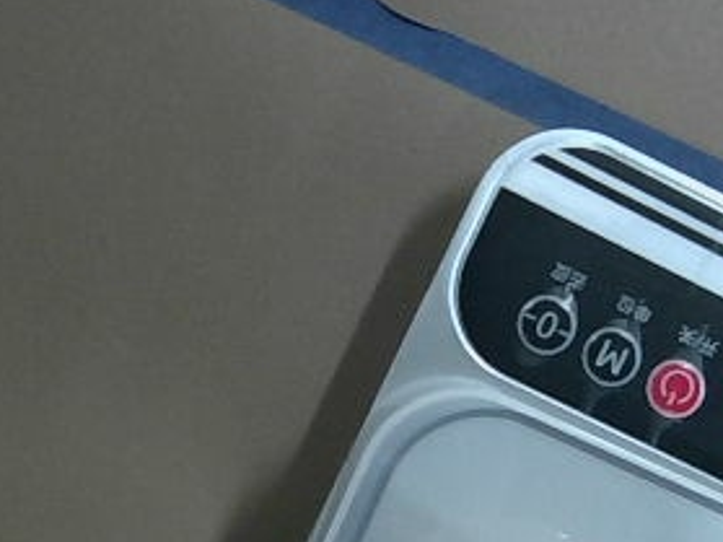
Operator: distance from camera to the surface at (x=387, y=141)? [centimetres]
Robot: 25 centimetres
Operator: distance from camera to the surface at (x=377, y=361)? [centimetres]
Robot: 25 centimetres
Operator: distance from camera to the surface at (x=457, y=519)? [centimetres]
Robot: 22 centimetres
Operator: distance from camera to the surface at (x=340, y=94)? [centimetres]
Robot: 25 centimetres
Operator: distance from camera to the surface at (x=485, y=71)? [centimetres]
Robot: 26 centimetres
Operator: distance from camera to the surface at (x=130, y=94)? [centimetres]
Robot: 25 centimetres
